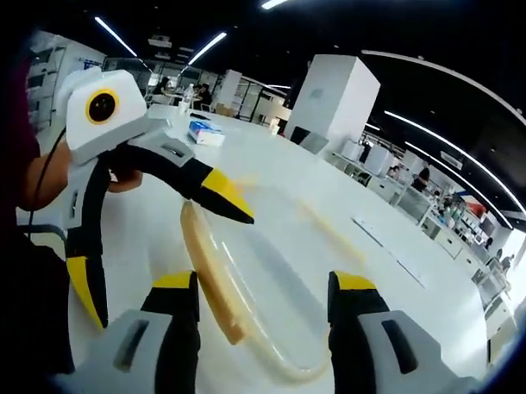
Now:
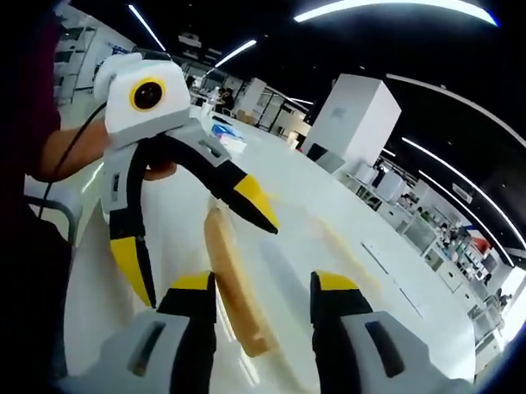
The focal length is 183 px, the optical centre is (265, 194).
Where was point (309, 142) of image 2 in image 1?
[291, 126]
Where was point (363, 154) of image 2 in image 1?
[347, 132]
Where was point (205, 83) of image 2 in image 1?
[180, 81]
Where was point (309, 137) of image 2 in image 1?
[291, 121]
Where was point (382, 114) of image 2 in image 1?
[361, 90]
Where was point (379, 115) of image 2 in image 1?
[359, 91]
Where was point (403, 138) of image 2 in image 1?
[385, 111]
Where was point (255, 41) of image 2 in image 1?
[225, 34]
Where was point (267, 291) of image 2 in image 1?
[255, 279]
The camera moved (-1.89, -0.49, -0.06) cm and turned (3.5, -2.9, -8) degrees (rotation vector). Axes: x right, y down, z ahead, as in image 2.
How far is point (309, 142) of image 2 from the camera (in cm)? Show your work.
Match in image 1: (291, 126)
Lens distortion: small
With the camera's turn undone = (291, 126) rotated by (-3.5, 2.9, 8) degrees = (308, 143)
Parallax in x = 308 − 309 = -1 px, too small to triangulate
Depth by eye ≈ 341.7 cm
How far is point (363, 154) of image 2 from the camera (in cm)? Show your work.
Match in image 1: (347, 132)
Lens distortion: too large to triangulate
Depth by eye ≈ 287.6 cm
